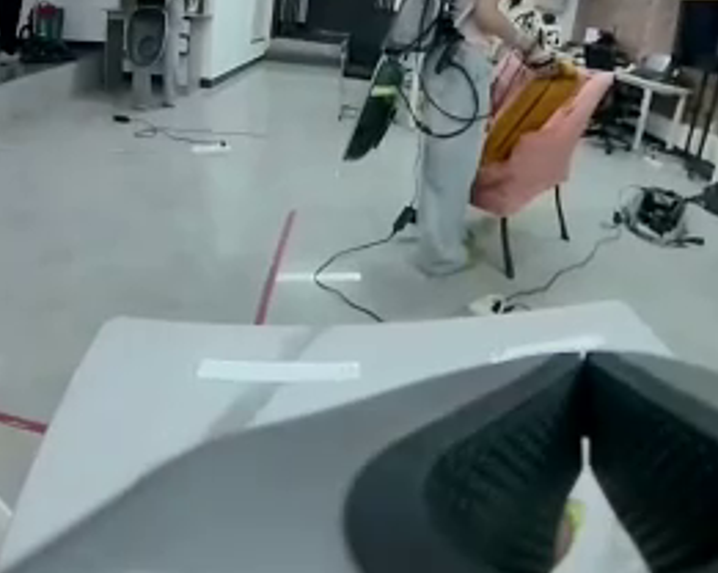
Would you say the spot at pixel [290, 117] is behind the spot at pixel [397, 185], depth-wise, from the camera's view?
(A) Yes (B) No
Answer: (A)
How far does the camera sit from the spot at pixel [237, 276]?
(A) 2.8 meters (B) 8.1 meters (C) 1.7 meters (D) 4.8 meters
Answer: (C)
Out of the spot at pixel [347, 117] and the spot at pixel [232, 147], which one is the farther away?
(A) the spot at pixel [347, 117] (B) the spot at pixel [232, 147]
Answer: (A)
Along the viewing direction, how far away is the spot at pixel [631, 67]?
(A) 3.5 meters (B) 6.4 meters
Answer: (A)
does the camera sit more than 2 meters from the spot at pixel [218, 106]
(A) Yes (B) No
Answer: (A)
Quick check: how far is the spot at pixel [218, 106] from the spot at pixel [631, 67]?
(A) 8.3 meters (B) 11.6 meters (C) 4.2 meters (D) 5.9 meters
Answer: (C)
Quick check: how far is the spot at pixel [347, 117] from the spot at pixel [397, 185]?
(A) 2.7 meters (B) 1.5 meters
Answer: (B)
